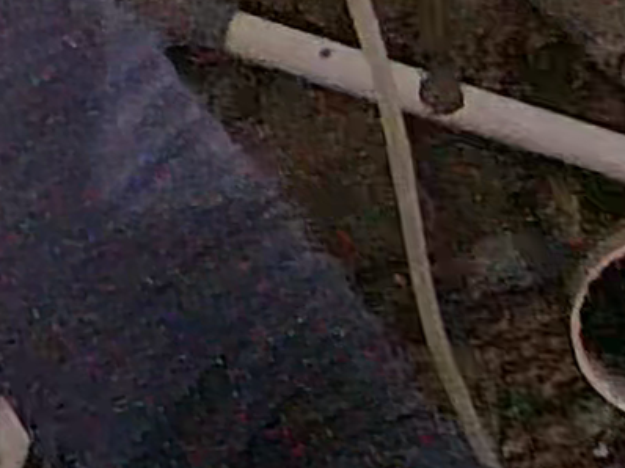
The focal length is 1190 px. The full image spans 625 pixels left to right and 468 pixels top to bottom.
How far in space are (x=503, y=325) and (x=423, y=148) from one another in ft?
0.384

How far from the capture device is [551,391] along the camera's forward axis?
2.354 feet

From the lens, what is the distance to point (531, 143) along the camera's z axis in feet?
2.259

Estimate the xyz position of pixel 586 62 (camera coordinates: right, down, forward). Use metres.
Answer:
(0.163, -0.102, 0.702)

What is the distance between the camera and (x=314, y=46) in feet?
2.163

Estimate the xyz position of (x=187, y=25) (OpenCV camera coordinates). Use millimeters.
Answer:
(-73, -122, 688)

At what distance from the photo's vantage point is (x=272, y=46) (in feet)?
2.198

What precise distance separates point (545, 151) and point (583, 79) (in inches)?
2.16

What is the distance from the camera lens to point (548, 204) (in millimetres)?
698

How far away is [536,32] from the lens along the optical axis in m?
0.706

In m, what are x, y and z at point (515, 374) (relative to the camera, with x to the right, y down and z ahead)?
(0.122, 0.084, 0.725)

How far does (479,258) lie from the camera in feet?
2.357

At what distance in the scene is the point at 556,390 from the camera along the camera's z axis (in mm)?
716

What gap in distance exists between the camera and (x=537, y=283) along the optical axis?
712mm

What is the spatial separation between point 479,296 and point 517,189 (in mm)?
70

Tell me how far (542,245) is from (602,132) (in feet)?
0.261
